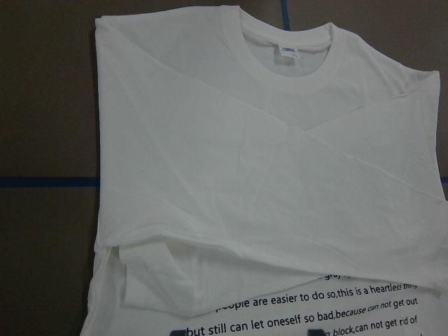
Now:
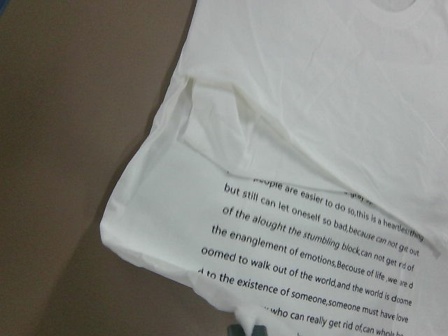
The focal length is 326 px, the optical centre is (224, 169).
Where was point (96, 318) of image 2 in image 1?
out of view
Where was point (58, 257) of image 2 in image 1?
out of view
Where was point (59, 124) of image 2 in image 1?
out of view
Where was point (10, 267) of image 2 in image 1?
out of view
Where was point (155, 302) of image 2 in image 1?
out of view
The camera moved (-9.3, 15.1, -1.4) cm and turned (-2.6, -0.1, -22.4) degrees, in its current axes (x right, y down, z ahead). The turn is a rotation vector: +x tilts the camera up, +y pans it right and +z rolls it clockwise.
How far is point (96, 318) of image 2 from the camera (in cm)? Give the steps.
Match in image 1: out of view, so can't triangulate
Estimated depth ≈ 29.3 cm
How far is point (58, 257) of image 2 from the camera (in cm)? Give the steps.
Match in image 1: out of view, so can't triangulate
Estimated depth ≈ 28.6 cm
